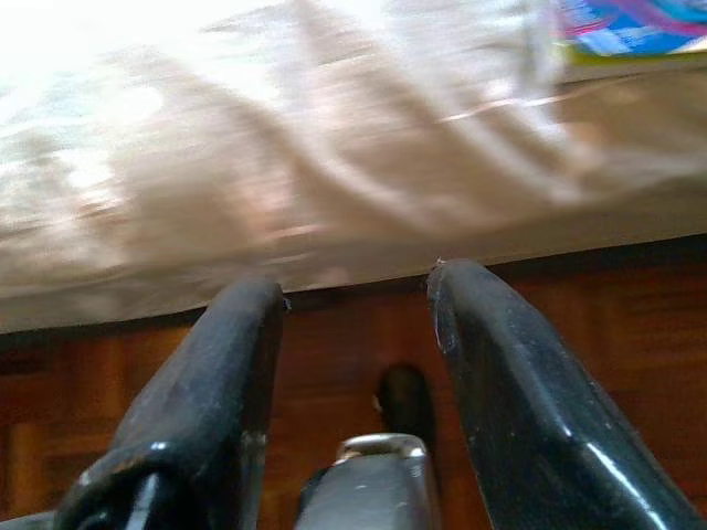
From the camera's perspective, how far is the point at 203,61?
0.280 m

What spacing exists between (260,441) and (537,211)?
0.270 metres

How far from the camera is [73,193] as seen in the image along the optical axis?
29.2 centimetres

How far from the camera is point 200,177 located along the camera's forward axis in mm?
284

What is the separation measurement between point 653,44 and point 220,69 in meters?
0.260

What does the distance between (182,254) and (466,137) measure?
212 mm

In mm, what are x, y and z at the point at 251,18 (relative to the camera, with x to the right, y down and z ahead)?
(-63, -155, 279)

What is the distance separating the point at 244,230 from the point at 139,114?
0.098 metres

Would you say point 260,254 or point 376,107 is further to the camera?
point 260,254

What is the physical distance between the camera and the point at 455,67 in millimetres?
267

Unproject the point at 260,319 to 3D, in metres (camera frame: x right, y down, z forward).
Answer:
(-0.015, 0.010, 0.075)

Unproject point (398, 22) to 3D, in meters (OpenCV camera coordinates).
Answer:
(0.030, -0.147, 0.270)

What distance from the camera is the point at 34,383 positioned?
86.9cm

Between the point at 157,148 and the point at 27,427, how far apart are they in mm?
869

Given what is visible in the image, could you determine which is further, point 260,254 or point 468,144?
point 260,254

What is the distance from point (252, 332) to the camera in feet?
0.234

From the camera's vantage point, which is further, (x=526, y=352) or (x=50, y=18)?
(x=50, y=18)

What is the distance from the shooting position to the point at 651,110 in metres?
0.259

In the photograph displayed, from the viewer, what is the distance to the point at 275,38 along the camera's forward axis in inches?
10.86

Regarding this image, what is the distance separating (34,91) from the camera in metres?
0.292

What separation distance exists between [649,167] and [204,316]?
11.92 inches
